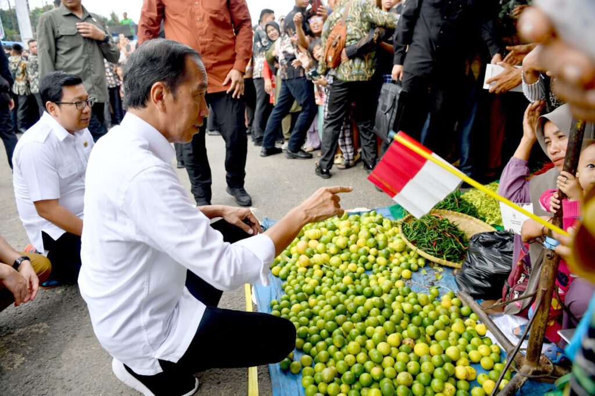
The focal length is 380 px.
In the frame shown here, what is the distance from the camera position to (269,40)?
761cm

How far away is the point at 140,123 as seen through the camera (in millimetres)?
1702

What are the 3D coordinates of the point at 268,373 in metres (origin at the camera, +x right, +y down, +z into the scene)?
(-0.18, 1.11, 2.39)

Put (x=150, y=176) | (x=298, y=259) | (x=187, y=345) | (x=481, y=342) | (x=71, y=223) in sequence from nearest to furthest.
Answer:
(x=150, y=176)
(x=187, y=345)
(x=481, y=342)
(x=71, y=223)
(x=298, y=259)

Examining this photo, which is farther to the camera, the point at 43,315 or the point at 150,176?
the point at 43,315

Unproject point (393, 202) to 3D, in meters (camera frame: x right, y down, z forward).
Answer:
(1.21, 0.05, 4.77)

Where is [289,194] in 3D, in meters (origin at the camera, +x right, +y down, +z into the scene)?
(-0.12, -0.04, 5.20)

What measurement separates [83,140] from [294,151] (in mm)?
4093

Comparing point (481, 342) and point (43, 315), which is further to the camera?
point (43, 315)

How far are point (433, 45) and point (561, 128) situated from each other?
7.49 ft

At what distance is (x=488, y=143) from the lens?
16.5 ft

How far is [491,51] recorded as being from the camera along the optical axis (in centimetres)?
412

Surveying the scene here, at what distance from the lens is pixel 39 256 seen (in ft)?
9.53

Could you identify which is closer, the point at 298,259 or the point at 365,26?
the point at 298,259

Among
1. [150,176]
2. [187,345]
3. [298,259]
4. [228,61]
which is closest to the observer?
[150,176]

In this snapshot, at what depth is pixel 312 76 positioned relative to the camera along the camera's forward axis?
6.10 meters

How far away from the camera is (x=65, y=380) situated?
2.39 meters

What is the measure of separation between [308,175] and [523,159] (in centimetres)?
364

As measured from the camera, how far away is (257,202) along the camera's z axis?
4953 mm

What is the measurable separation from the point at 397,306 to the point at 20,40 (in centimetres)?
3163

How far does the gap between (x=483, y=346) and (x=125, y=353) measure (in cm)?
203

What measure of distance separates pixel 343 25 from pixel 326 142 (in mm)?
1561

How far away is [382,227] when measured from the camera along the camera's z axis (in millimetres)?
3736
